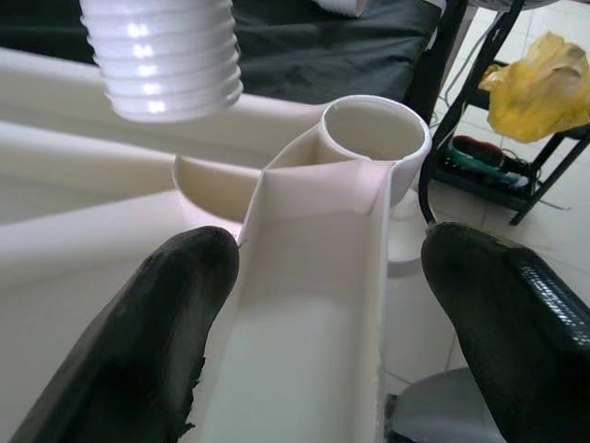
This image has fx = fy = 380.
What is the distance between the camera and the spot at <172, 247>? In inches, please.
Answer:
3.2 inches.
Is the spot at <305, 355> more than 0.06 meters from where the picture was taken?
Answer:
Yes.
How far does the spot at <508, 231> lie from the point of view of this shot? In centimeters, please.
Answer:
89.5 centimeters.
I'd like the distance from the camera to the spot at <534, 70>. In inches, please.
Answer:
29.6 inches.
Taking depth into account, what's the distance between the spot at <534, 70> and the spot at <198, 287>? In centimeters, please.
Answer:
89.9 centimeters.
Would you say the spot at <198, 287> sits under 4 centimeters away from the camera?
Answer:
No.
